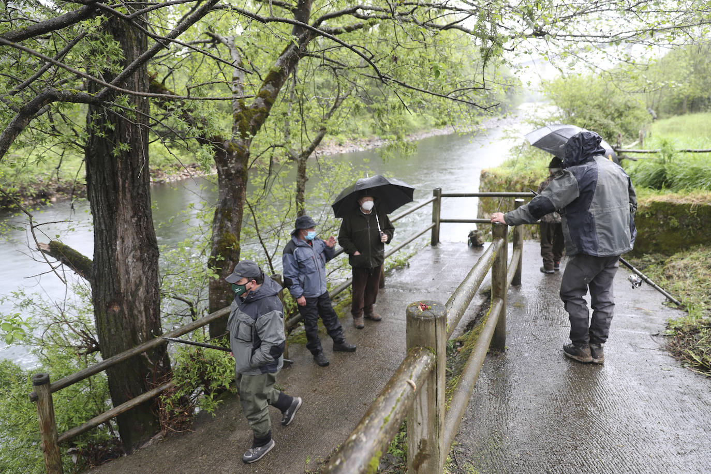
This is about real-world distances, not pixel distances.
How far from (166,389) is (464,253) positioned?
4923 mm

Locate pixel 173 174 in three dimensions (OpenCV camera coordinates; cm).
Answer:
(-279, -96, 596)

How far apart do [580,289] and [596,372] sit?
63 cm

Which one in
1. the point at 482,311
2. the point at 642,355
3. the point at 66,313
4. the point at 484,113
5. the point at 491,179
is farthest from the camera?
the point at 491,179

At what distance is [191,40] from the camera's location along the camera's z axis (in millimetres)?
5328

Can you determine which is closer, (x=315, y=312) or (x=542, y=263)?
(x=315, y=312)

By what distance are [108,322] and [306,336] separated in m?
1.87

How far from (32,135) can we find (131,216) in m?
0.89

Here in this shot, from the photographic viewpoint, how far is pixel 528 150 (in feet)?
48.4

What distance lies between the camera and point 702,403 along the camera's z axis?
100 inches

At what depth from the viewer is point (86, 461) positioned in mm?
3533

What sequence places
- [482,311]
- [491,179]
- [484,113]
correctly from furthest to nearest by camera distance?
[491,179], [484,113], [482,311]

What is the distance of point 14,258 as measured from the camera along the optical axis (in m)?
10.2

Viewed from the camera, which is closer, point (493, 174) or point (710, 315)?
point (710, 315)

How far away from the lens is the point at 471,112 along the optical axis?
6.32 m

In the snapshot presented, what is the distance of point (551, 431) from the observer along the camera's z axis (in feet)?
7.68

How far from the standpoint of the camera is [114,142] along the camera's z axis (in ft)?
10.3

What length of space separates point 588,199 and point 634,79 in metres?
2.74

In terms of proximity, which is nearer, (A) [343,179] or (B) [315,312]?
(B) [315,312]

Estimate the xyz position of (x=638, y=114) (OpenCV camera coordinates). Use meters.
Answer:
(10.31, -4.47, 14.18)

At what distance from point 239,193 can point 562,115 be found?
1496cm

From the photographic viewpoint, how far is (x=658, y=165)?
680 cm

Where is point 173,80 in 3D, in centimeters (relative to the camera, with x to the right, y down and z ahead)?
(-255, -219, 546)
